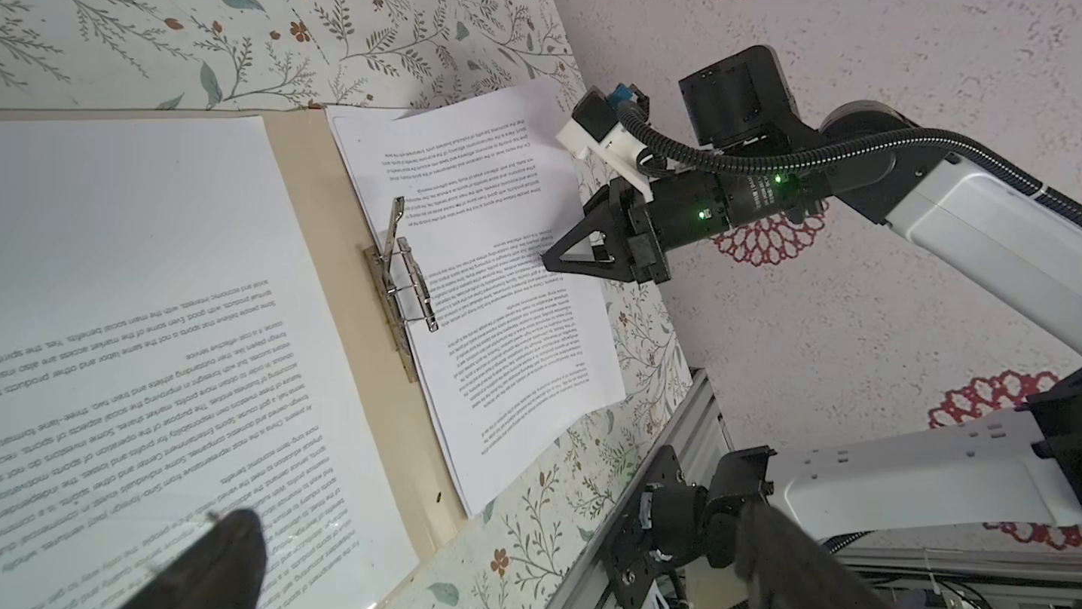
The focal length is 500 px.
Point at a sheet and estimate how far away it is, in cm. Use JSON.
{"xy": [515, 361], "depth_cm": 46.9}
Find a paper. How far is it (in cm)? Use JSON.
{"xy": [93, 377], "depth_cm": 24.0}
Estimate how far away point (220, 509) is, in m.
0.263
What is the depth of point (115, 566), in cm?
22.6
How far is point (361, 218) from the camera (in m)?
0.384
